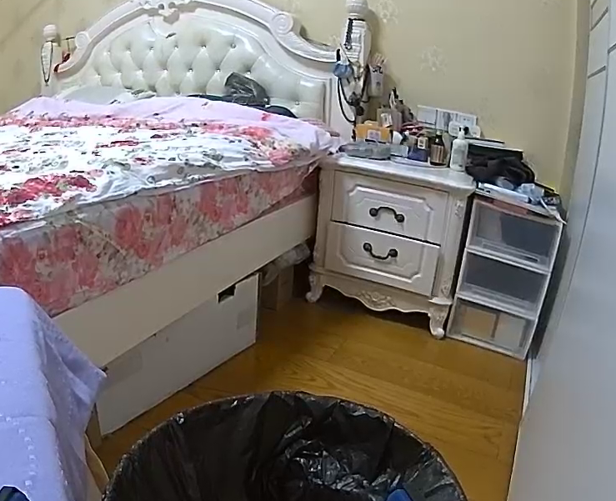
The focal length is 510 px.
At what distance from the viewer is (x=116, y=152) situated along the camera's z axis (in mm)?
1274

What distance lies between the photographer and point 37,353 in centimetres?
35.5

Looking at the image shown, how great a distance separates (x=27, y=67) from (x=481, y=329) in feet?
9.728

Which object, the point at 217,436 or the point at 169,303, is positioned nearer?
the point at 217,436

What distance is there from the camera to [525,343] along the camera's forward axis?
171.9 cm

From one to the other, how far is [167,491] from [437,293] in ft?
4.966

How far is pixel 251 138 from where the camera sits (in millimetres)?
1541

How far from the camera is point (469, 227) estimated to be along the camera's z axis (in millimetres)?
1712

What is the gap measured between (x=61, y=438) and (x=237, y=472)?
0.605ft

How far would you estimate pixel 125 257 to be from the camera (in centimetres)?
101.5

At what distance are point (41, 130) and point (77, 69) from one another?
92.3 cm

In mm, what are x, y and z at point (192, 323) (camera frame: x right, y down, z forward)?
(-304, 193, 1331)

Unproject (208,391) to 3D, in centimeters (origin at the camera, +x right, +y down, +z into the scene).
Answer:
(-27.2, 38.8, 136.5)

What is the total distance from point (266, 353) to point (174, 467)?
3.956 ft

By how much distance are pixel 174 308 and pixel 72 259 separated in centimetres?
38.7

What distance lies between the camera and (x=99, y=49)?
8.167 ft

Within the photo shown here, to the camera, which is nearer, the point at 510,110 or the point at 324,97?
the point at 510,110

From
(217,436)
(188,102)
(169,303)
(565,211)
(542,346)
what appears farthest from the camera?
(188,102)

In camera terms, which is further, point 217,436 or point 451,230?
point 451,230

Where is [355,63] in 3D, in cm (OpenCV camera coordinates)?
(21.5, -76.8, 201.3)

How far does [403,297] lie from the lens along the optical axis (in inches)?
72.00

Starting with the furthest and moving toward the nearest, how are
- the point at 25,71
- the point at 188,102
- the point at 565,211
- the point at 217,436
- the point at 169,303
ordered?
the point at 25,71 > the point at 188,102 > the point at 565,211 > the point at 169,303 > the point at 217,436

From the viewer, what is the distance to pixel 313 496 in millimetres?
421
